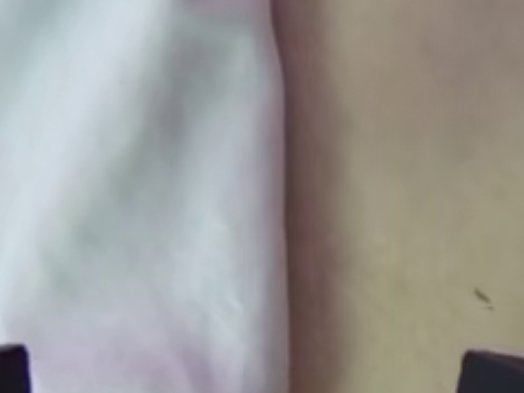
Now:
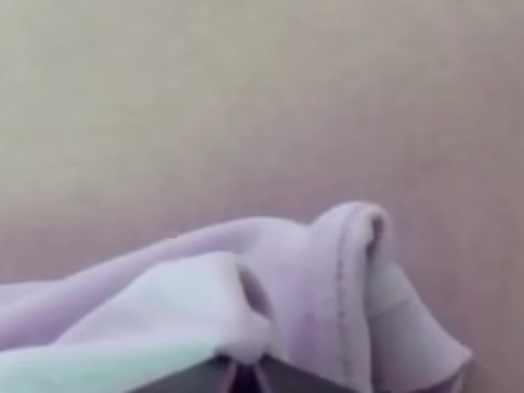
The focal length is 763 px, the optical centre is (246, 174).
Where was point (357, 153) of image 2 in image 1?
out of view
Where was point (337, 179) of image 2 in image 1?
out of view
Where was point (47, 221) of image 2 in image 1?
out of view
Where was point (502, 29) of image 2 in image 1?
out of view
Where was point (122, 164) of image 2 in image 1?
out of view
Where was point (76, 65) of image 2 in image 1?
out of view
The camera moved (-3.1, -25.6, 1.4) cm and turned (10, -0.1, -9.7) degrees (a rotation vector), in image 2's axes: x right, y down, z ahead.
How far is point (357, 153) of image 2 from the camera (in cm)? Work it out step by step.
Match in image 1: out of view, so can't triangulate
Estimated depth ≈ 17.9 cm
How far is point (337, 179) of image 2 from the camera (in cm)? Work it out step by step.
Match in image 1: out of view, so can't triangulate
Estimated depth ≈ 17.9 cm
